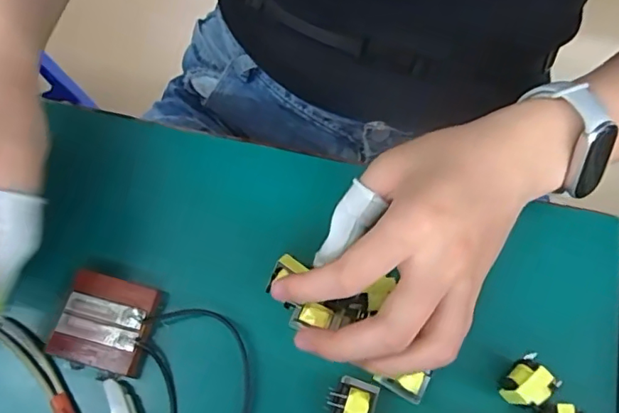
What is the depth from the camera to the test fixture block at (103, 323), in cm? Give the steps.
Opposite edges: (61, 311), (149, 336)
True size parallel to the image plane: about 5.0 cm
Apparent size = sqrt((149 - 61)^2 + (336 - 311)^2) = 91 px
Focal length: about 520 px
Distance from the camera = focal length * true size / apparent size = 520 * 5.0 / 91 = 28.6 cm
